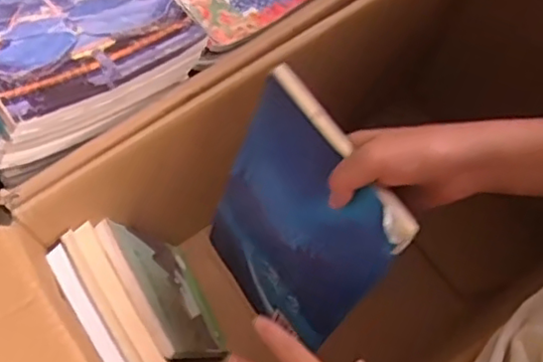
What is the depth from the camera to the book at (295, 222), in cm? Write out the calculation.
Opposite edges: (267, 77), (407, 246)
Real span parallel to the image plane ≈ 17.3 cm
Span in pixels = √((407 − 267)² + (246 − 77)²) = 219 px
Focal length ≈ 640 px
Distance from the camera = focal length × real span / span in pixels = 640 × 17.3 / 219 = 50.6 cm
